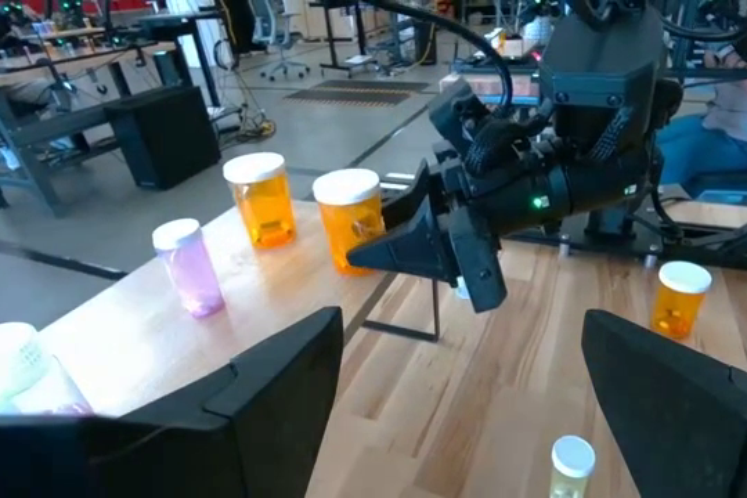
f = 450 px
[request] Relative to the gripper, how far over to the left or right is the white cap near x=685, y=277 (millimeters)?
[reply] right: 236 mm
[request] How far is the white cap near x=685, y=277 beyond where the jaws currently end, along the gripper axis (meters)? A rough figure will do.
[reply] about 0.30 m
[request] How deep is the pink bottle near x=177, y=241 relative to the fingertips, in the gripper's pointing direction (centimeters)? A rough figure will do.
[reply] about 16 cm
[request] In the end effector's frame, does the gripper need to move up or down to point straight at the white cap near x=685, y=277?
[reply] down
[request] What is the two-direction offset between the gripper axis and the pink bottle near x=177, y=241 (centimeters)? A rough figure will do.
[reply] left: 16 cm, down: 3 cm
